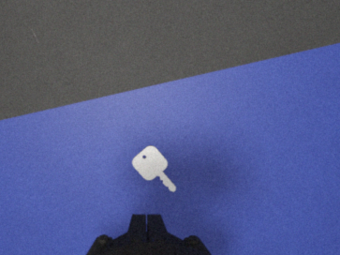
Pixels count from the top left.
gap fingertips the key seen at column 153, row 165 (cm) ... 10
